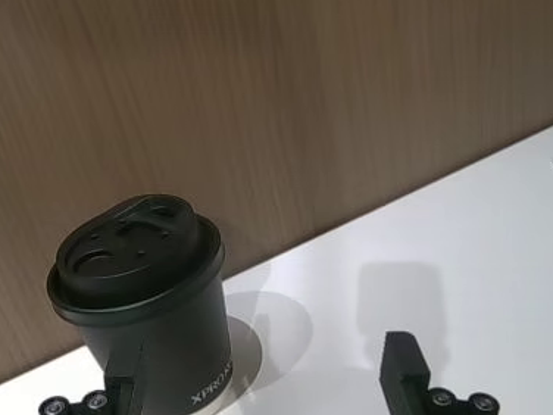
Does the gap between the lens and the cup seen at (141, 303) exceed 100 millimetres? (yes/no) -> Yes.
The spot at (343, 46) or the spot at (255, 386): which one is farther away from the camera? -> The spot at (343, 46).
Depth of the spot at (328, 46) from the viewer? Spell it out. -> Four hundred six millimetres.
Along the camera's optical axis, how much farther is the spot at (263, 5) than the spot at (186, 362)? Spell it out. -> Ninety millimetres.
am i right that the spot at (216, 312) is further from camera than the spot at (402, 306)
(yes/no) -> No.
